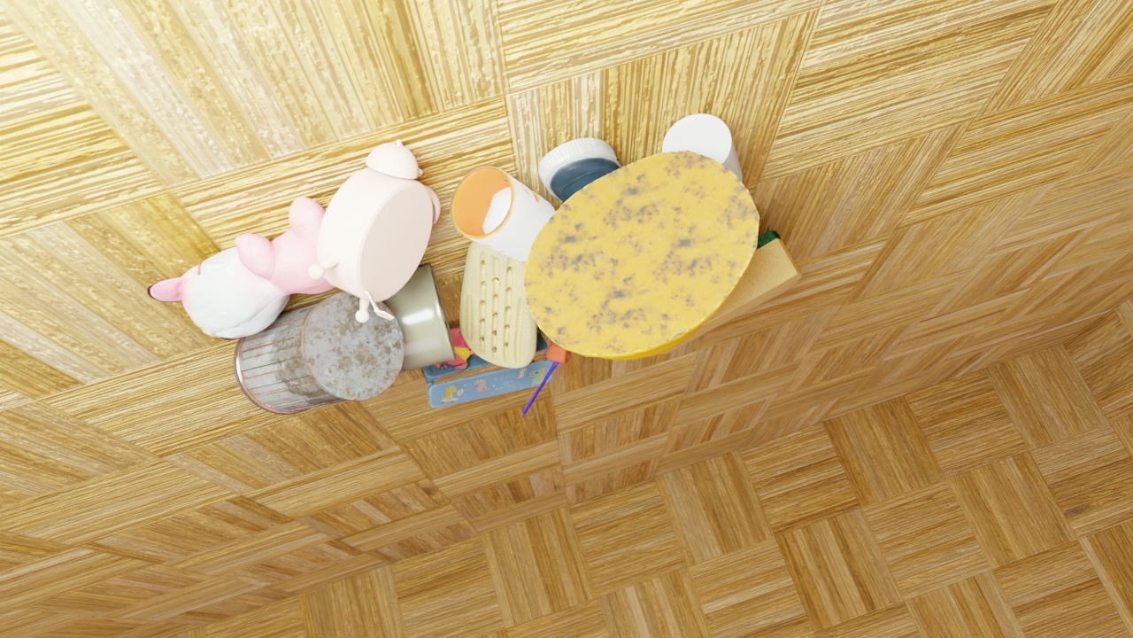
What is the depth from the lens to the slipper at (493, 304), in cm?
110.7
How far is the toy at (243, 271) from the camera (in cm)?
87.6
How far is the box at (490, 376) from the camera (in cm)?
132.6
